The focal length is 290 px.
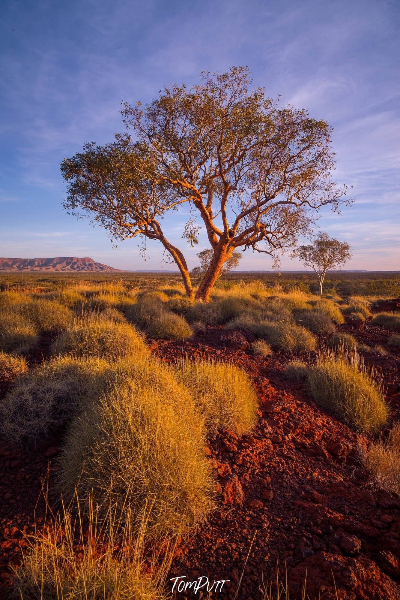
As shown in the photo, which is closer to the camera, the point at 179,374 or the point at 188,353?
the point at 179,374

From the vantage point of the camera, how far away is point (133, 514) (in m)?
2.14

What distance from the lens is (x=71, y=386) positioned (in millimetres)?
3734

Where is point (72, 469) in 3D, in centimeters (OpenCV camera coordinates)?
(-108, 143, 247)

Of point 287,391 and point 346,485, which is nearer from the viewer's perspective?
point 346,485

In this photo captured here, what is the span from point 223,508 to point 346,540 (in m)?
0.91

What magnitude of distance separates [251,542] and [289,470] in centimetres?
103

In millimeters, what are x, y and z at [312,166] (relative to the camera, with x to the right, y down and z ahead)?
(3995, -4745, 10398)

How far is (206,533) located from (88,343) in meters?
4.01

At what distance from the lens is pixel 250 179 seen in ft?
37.1

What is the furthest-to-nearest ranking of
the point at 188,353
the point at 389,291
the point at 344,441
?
the point at 389,291, the point at 188,353, the point at 344,441

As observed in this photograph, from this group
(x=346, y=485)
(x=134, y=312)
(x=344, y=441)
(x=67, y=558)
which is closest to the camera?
(x=67, y=558)

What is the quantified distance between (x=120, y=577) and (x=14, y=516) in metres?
1.12

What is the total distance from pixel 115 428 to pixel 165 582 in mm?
1108

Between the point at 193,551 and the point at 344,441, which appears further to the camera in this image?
the point at 344,441

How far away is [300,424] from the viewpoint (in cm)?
387

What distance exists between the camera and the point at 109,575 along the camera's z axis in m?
1.62

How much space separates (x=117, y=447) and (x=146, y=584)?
3.13ft

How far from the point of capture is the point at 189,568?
192 cm

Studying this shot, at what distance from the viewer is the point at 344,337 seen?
7922 millimetres

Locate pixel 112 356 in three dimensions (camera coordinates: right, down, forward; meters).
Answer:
(-1.56, 1.01, 5.25)

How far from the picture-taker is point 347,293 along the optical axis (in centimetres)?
3070

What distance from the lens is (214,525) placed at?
2.26m
